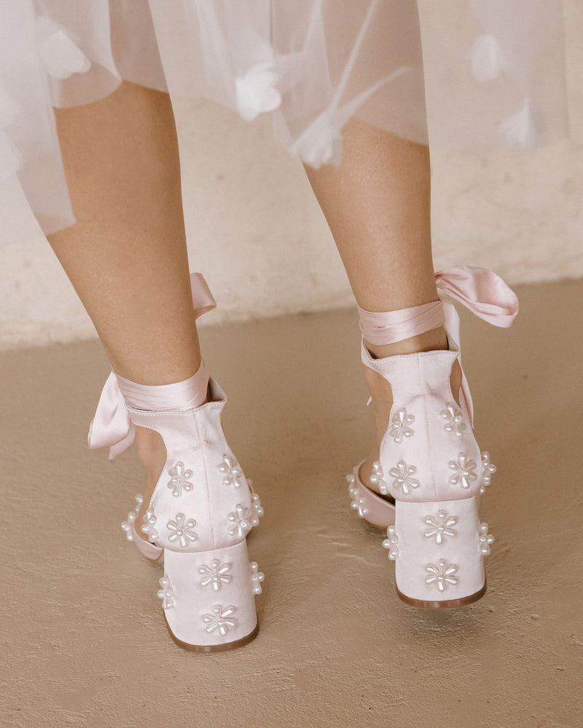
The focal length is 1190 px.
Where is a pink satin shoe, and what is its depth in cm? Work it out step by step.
Location: (191, 504)
Edges: (194, 277), (223, 649)
Apparent size = √((223 - 194)² + (649 - 277)²) = 373 px
Real size ≈ 23.2 cm
Distance from the camera = focal length × real size / apparent size = 1190 × 23.2 / 373 = 74.0 cm
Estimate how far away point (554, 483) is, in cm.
88.1
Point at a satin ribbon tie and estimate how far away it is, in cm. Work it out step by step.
Location: (114, 400)
Edges: (93, 449), (205, 282)
Apparent size = √((205 - 93)² + (449 - 282)²) = 201 px
Real size ≈ 14.0 cm
Distance from the camera = focal length × real size / apparent size = 1190 × 14.0 / 201 = 82.9 cm
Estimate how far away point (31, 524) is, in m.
0.911
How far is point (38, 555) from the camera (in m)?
0.874
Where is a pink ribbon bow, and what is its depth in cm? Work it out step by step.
Location: (479, 302)
Edges: (473, 424), (476, 267)
Apparent size = √((476 - 473)² + (424 - 267)²) = 157 px
Real size ≈ 10.7 cm
Distance from the camera = focal length × real size / apparent size = 1190 × 10.7 / 157 = 81.1 cm
